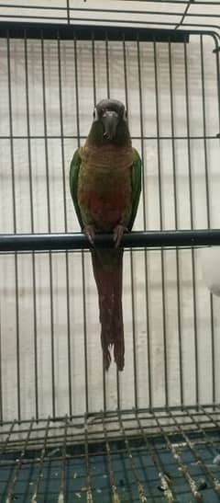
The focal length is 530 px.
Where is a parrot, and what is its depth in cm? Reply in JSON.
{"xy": [106, 211], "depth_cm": 45.1}
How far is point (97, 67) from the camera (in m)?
0.57
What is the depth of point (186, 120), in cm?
57.6
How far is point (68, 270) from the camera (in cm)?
55.7
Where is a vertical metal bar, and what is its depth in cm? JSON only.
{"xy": [15, 226], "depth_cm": 54.6}
